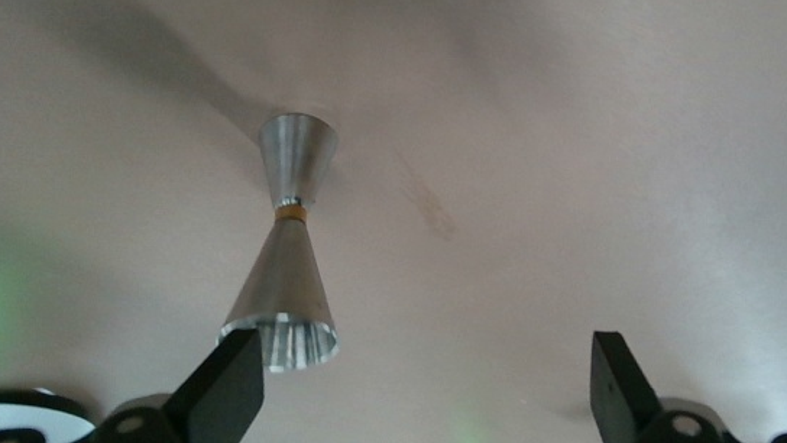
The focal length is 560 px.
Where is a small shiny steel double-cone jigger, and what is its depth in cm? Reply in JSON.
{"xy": [281, 303], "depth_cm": 21.5}
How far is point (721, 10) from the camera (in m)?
0.27
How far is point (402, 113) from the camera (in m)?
0.29
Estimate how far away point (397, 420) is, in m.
0.64
